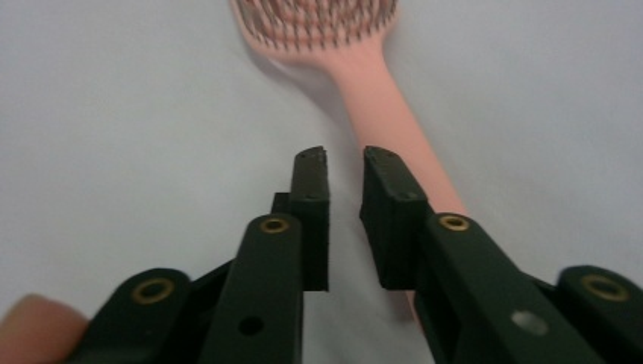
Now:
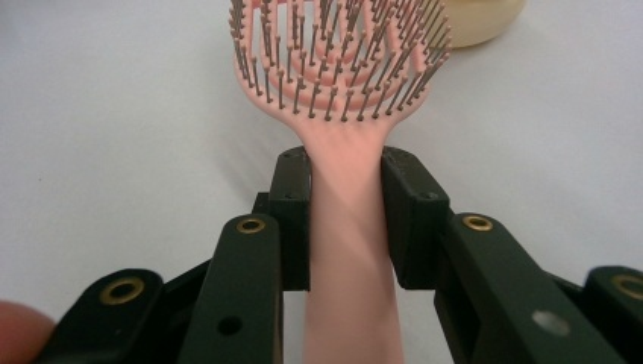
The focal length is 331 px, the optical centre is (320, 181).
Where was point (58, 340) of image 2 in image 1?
on the gripper
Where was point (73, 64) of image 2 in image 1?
out of view
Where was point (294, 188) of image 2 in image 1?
on the gripper
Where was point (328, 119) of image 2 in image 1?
moved
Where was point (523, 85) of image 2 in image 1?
out of view
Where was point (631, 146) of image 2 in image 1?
out of view
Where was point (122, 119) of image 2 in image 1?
out of view
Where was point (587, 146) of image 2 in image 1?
out of view
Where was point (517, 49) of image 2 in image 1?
out of view
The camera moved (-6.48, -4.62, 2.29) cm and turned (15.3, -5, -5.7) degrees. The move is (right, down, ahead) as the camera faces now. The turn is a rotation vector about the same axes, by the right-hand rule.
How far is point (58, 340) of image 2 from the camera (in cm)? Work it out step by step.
Match in image 1: it moves with the camera, so can't triangulate
Depth by eye ≈ 4.9 cm
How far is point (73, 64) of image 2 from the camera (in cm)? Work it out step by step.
Match in image 1: out of view, so can't triangulate
Depth by eye ≈ 20.9 cm
